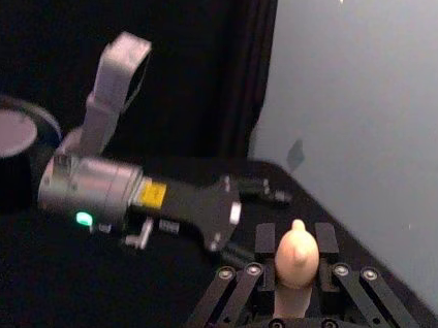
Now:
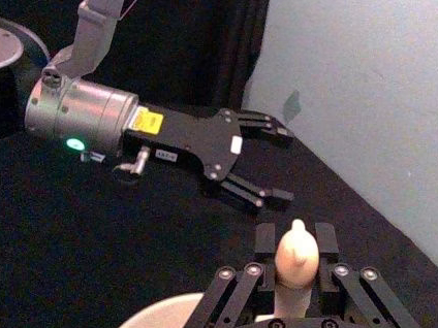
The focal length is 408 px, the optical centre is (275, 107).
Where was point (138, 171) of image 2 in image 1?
[143, 245]
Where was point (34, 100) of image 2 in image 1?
[46, 180]
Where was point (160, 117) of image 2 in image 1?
[163, 188]
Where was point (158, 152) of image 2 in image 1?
[162, 222]
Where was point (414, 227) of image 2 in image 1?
[418, 281]
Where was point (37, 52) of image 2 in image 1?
[50, 131]
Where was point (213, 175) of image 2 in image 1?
[213, 246]
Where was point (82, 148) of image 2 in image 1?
[90, 221]
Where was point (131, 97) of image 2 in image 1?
[136, 171]
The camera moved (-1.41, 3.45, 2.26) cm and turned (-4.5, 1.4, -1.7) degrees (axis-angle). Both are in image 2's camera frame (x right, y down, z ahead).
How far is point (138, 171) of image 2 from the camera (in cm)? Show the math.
In image 1: (143, 245)
Lens distortion: small
Without the rotation = (143, 245) rotated by (4.5, -1.4, 1.7) degrees = (132, 207)
Shift in y = 207 - 171 = 36 px
Pixels from centre = 207 - 107 = 100 px
Depth = (focal length · move down - pixels from centre · move ahead) / shift = (408 · 3.45 - 100 · 2.26) / 36 = (1407.6 - 226) / 36 = 1181.6 / 36 = 32.8 cm
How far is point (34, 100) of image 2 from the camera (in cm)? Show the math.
In image 1: (46, 180)
Lens distortion: small
Without the rotation = (46, 180) rotated by (4.5, -1.4, 1.7) degrees = (34, 141)
Shift in y = 141 - 100 = 41 px
Pixels from centre = 141 - 107 = 34 px
Depth = (focal length · move down - pixels from centre · move ahead) / shift = (408 · 3.45 - 34 · 2.26) / 41 = (1407.6 - 76.84) / 41 = 1330.76 / 41 = 32.5 cm
